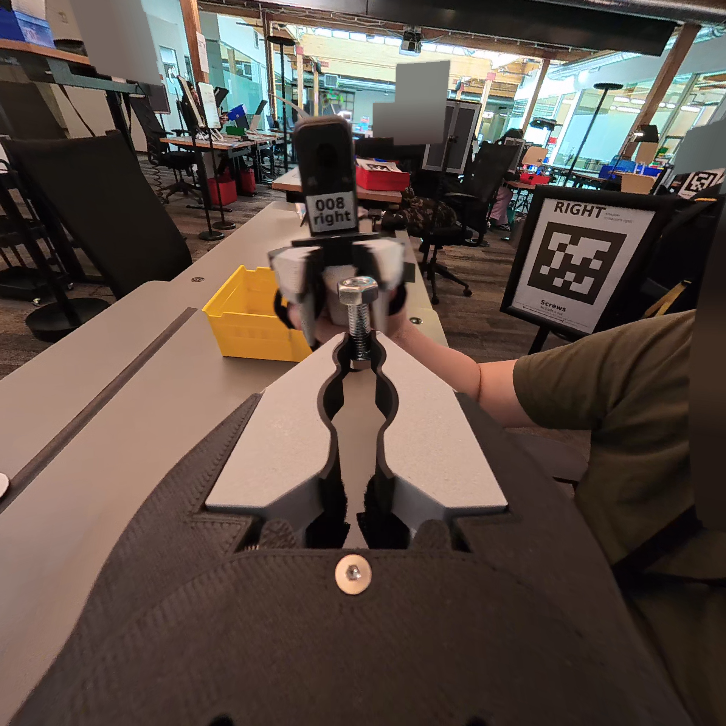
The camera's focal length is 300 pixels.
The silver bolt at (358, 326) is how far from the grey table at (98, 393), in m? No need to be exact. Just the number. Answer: 0.54
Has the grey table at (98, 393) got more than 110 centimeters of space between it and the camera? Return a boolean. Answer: false
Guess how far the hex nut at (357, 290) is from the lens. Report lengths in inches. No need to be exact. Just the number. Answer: 5
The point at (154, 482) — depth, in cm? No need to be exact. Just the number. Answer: 37
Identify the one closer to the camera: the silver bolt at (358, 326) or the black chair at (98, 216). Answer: silver bolt
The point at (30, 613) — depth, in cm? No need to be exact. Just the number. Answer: 27
